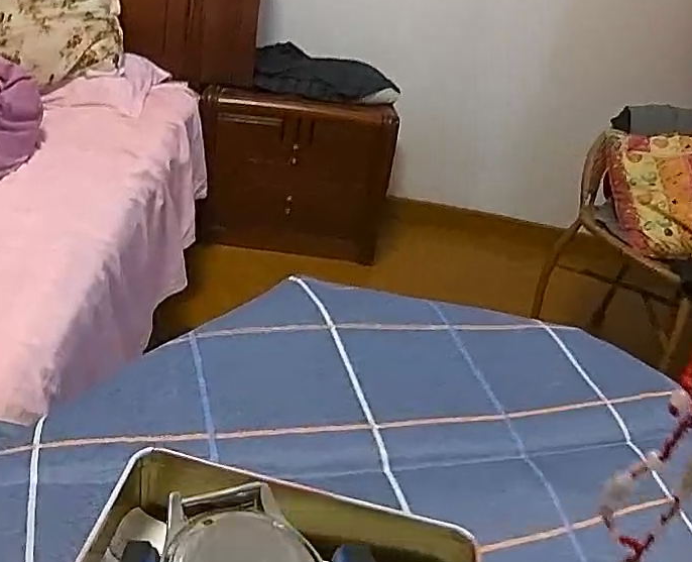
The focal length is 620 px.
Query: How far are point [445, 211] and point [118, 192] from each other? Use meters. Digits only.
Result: 1.46
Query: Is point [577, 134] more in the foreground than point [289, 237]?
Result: No
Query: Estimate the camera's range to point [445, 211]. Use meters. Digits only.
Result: 2.24
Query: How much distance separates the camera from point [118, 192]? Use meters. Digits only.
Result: 0.98
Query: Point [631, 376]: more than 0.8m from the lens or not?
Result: No
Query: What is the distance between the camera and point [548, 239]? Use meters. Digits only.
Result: 2.29
